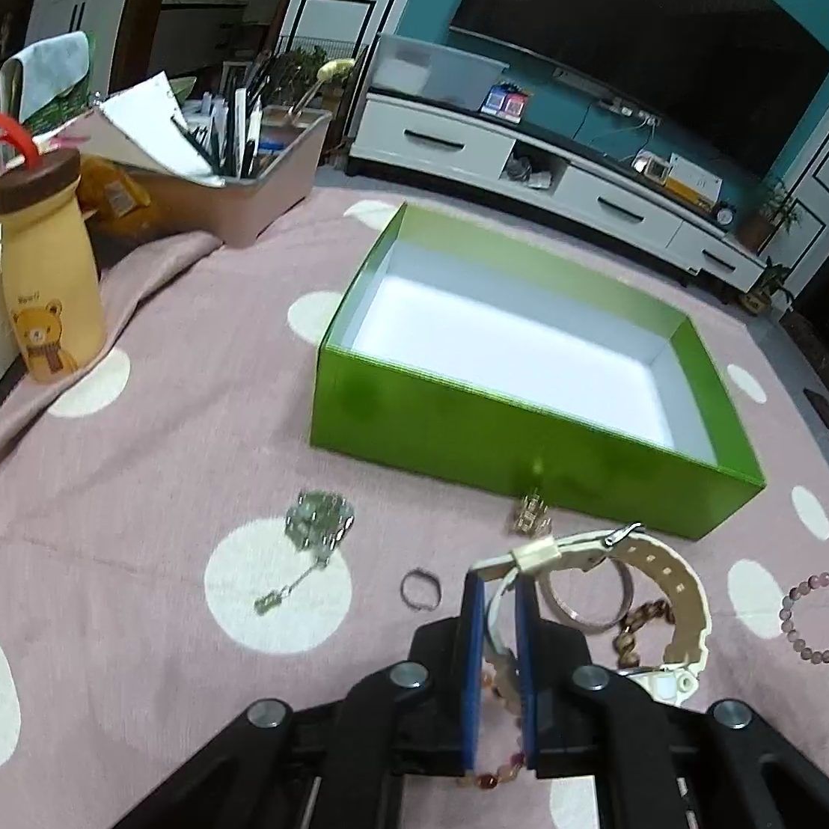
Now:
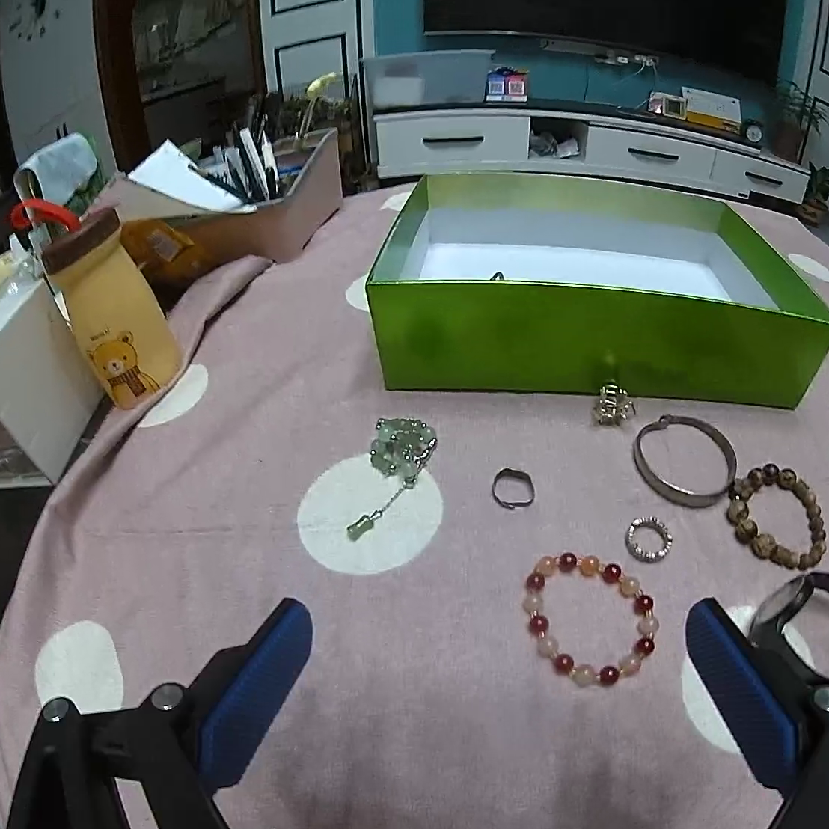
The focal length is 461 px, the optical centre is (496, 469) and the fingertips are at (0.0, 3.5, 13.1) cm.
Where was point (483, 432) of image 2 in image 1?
[400, 519]
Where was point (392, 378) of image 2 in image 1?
[319, 435]
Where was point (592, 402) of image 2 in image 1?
[510, 508]
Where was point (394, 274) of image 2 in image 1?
[350, 342]
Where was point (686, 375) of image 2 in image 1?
[604, 495]
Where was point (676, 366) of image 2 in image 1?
[597, 485]
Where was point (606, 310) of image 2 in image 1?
[543, 428]
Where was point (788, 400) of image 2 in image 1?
[694, 533]
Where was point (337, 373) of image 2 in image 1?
[264, 410]
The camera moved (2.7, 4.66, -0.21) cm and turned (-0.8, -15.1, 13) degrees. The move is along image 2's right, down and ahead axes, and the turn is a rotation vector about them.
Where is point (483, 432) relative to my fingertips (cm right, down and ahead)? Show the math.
Same point in image 1: (400, 519)
Lens distortion: small
Without the rotation = (400, 519) rotated by (0.8, 15.1, -13) degrees = (535, 518)
Shift in y = 518 − 432 = 86 px
Pixels from centre = 518 − 469 = 49 px
Depth = (focal length × move down − pixels from centre × move ahead) ÷ shift = (461 × 4.66 − 49 × (-0.21)) ÷ 86 = (2148.26 − (-10.29)) ÷ 86 = 2158.55 ÷ 86 = 25.1 cm
Right of the camera = (x − centre x) × depth ÷ focal length = (483 − 496) × 25.1 ÷ 461 = -0.7 cm
Down from the camera = (y − centre y) × depth ÷ focal length = (432 − 469) × 25.1 ÷ 461 = -2.0 cm
Offset = (right, down, depth) − fingertips = (-0.7, -2.0, 25.1) − (0.0, 3.5, 13.1) = (-0.7, -5.5, 12.0) cm
Is that point where the fingertips would close? no
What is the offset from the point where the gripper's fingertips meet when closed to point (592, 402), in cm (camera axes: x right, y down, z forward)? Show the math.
Same point in image 1: (510, 508)
Lens distortion: small
Without the rotation = (510, 508) rotated by (0.8, 15.1, -13) degrees = (643, 485)
Shift in y = 485 − 402 = 83 px
Pixels from centre = 485 − 469 = 16 px
Depth = (focal length × move down − pixels from centre × move ahead) ÷ shift = (461 × 4.66 − 16 × (-0.21)) ÷ 83 = (2148.26 − (-3.36)) ÷ 83 = 2151.62 ÷ 83 = 25.9 cm
Right of the camera = (x − centre x) × depth ÷ focal length = (592 − 496) × 25.9 ÷ 461 = 5.4 cm
Down from the camera = (y − centre y) × depth ÷ focal length = (402 − 469) × 25.9 ÷ 461 = -3.8 cm
Offset = (right, down, depth) − fingertips = (5.4, -3.8, 25.9) − (0.0, 3.5, 13.1) = (5.4, -7.3, 12.8) cm
Is that point where the fingertips would close? no
